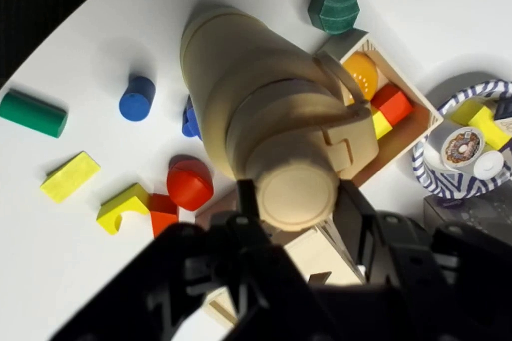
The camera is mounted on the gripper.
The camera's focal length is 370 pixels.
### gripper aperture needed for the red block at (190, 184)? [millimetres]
About 54 mm.

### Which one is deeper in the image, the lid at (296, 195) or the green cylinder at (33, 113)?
The green cylinder.

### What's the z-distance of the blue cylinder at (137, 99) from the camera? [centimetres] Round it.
About 35 cm.

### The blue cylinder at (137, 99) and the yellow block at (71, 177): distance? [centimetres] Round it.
About 16 cm.

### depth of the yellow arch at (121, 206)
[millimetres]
About 451 mm.

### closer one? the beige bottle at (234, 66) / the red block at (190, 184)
The beige bottle.

